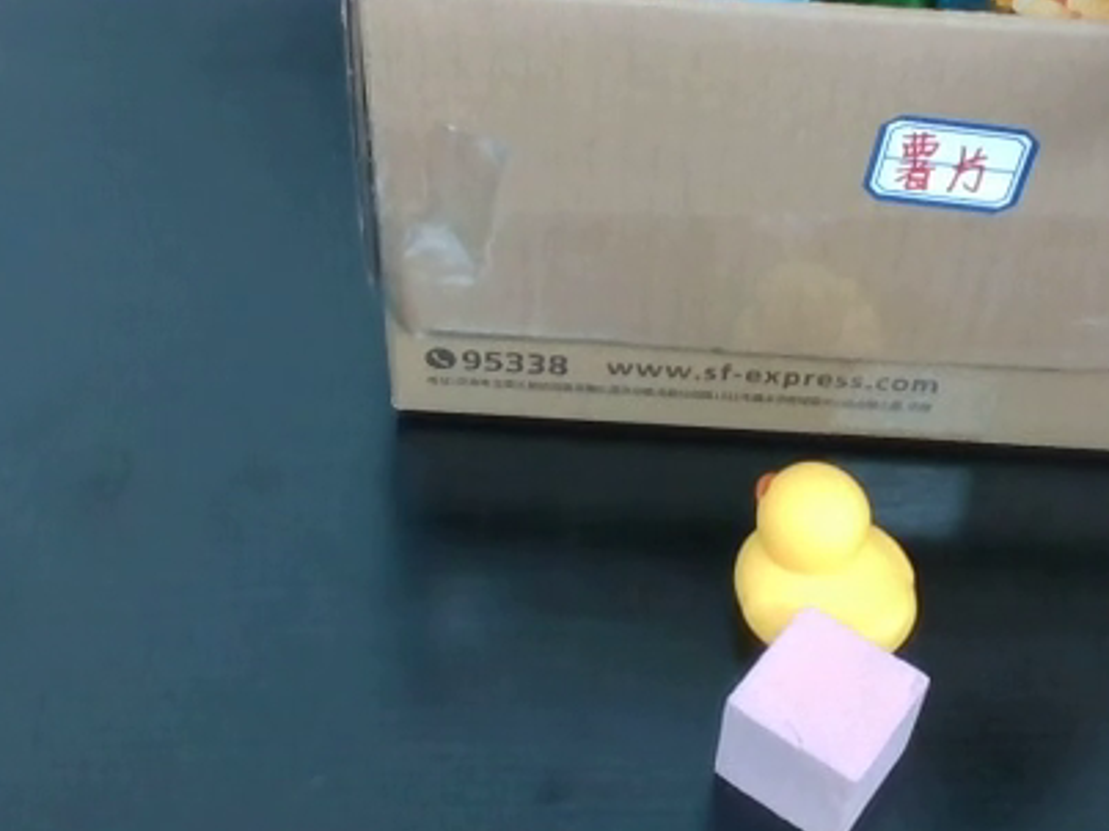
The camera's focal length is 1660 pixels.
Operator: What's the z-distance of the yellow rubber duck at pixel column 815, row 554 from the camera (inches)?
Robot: It's roughly 17.3in from the lens.
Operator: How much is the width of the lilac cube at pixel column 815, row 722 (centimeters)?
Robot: Roughly 4.1cm.
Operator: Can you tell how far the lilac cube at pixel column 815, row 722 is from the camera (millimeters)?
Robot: I'd say 400mm.
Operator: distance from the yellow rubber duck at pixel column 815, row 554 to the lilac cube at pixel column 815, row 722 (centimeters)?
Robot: I'd say 5.4cm.
